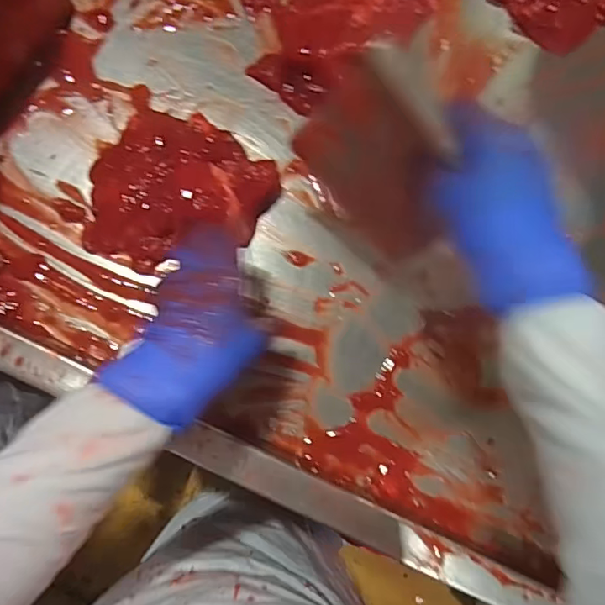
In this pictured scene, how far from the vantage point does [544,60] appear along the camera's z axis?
602 mm

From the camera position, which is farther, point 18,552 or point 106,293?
point 106,293

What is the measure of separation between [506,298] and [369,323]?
0.724ft

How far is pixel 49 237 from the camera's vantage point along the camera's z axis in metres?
0.53

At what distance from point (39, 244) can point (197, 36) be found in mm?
275

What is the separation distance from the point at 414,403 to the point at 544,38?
42.6 cm

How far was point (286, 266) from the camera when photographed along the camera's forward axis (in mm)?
541

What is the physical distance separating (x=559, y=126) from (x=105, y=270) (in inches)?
20.04

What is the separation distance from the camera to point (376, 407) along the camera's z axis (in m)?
0.52

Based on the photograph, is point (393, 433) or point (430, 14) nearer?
point (393, 433)

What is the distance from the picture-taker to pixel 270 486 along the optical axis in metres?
0.48

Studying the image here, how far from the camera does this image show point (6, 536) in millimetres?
278

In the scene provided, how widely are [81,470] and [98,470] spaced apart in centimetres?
1.2

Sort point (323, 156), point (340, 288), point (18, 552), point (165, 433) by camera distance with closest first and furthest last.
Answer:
point (18, 552)
point (165, 433)
point (323, 156)
point (340, 288)

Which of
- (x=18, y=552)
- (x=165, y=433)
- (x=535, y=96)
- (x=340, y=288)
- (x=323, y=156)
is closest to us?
(x=18, y=552)

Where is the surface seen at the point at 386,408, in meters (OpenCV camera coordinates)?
(0.087, 0.111, 0.524)

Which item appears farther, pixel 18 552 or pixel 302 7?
pixel 302 7

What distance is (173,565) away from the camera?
49.1 centimetres

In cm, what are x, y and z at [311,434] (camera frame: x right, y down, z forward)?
(0.9, 13.6, 51.7)

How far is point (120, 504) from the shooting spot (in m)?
1.20

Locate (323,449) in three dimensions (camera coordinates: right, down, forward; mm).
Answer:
(22, 152, 519)

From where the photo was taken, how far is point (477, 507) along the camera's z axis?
0.51 m

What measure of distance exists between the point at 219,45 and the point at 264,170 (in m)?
0.15
